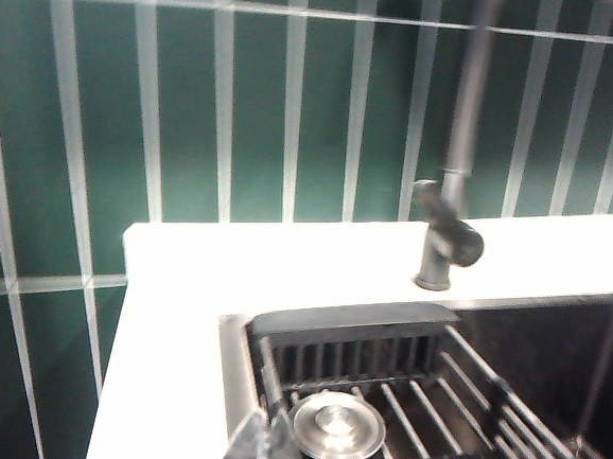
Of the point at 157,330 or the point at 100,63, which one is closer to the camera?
the point at 157,330

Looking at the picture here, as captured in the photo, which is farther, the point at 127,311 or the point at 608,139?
the point at 608,139

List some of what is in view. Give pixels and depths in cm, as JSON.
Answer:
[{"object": "round metal drain cover", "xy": [337, 429], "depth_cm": 40.7}, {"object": "ribbed rack", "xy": [413, 408], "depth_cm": 47.5}, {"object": "faucet", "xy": [450, 232], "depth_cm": 48.5}]

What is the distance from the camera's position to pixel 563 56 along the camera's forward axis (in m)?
0.602

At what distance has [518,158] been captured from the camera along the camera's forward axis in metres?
0.636

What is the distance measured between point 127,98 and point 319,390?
361 mm

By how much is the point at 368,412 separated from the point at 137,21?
1.445 feet

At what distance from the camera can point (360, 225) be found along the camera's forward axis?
0.616 metres

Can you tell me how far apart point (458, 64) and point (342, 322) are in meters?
0.340

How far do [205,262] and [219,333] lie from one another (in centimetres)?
14.5

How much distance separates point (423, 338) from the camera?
490 mm

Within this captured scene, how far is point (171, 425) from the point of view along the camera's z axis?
13.10 inches

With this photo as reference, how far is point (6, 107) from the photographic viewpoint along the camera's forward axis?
1.607 feet

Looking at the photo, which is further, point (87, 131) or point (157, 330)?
point (87, 131)

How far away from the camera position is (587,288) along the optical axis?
1.955 ft

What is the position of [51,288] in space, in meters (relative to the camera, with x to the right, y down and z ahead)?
(-0.292, 0.068, 0.559)

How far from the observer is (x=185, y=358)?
1.344 ft

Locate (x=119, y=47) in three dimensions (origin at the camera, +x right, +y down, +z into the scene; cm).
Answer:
(-18.8, -18.3, 49.4)
